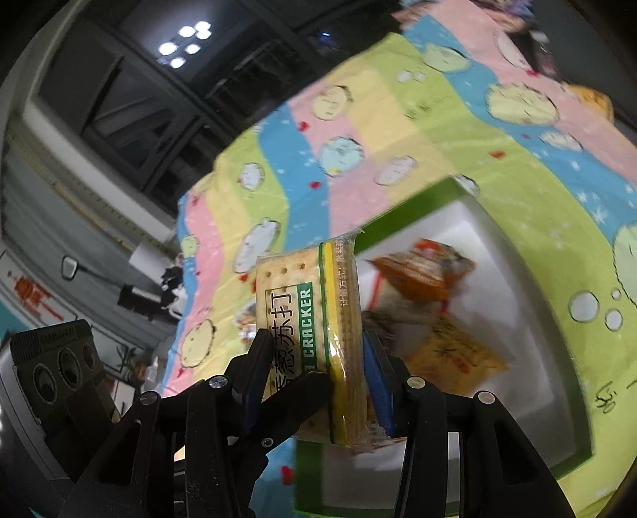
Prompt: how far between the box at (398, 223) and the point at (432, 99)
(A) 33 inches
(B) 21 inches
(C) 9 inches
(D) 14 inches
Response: D

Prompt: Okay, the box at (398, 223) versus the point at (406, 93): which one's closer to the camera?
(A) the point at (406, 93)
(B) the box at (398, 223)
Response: B

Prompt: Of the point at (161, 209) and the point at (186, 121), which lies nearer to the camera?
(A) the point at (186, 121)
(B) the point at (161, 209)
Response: A

